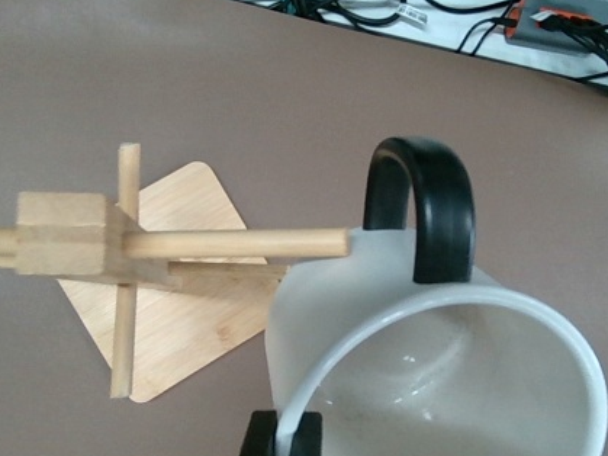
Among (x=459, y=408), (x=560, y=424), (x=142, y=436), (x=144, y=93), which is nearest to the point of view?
(x=560, y=424)

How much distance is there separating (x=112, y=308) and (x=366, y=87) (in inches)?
12.25

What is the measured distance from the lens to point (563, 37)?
1.860ft

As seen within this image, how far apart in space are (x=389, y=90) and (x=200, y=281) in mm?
257

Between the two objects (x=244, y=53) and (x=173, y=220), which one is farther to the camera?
(x=244, y=53)

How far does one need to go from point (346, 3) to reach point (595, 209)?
0.329 metres

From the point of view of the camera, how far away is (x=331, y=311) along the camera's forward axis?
162mm

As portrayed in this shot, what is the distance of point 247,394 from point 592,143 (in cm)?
43.1

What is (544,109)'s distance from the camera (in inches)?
22.62

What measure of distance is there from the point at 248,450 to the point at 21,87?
1.549ft

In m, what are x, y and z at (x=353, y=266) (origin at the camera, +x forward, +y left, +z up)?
(0.181, -0.016, -0.013)

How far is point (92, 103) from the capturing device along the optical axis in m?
0.511

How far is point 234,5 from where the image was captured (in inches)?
21.22

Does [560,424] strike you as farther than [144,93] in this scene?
No

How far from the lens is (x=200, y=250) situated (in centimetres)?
20.0

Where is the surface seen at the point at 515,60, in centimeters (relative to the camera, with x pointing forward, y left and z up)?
(58.4, -22.0, 17.4)

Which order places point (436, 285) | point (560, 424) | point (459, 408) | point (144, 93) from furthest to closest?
point (144, 93)
point (459, 408)
point (560, 424)
point (436, 285)

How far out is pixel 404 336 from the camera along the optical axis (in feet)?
0.751

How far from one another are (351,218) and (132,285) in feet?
0.939

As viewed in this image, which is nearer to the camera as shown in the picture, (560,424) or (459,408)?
(560,424)

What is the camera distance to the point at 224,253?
0.199 metres

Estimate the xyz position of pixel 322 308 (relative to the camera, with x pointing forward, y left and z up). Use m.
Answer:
(0.169, -0.006, -0.024)

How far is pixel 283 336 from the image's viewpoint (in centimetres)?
18.7
